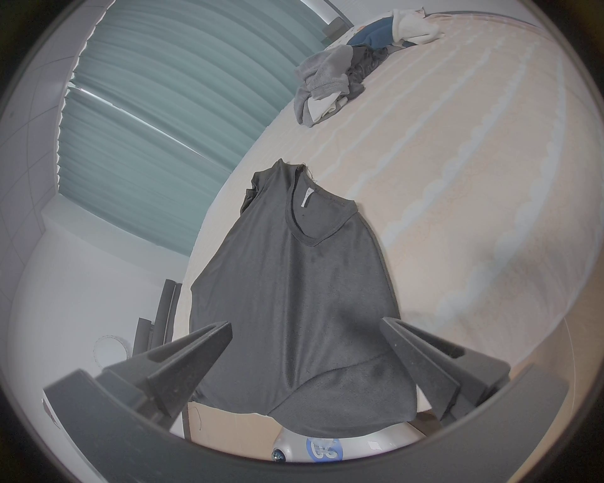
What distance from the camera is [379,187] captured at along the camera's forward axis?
162 mm

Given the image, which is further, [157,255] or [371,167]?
[157,255]

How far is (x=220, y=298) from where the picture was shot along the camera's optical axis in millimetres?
340

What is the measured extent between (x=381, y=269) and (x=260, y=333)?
0.177 m

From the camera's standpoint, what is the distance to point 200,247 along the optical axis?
85.9cm

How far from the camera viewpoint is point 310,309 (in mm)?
163

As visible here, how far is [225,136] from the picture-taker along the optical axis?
128.4 cm

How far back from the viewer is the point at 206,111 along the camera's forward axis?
1079mm

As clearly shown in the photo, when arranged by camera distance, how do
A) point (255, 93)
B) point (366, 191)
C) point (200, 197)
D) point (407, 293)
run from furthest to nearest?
point (200, 197)
point (255, 93)
point (366, 191)
point (407, 293)

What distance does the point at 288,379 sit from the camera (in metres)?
0.138

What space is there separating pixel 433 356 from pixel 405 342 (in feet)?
0.061

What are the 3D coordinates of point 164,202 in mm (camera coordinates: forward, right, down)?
(1598, -1683, -482)

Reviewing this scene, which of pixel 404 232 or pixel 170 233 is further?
pixel 170 233

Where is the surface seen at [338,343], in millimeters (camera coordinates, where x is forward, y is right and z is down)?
(125, 32, 87)

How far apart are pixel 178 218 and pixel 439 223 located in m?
2.452

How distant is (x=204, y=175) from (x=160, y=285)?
165.6 centimetres

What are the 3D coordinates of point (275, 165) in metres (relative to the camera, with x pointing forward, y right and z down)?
(0.386, -0.065, -0.190)

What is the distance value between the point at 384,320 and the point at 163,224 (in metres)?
2.606

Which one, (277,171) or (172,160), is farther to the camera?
(172,160)

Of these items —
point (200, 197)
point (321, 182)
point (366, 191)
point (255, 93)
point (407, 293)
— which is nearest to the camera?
point (407, 293)

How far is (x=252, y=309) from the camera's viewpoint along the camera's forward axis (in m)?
0.235

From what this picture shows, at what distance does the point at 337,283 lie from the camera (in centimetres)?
15.3

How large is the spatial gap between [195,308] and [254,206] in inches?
15.92
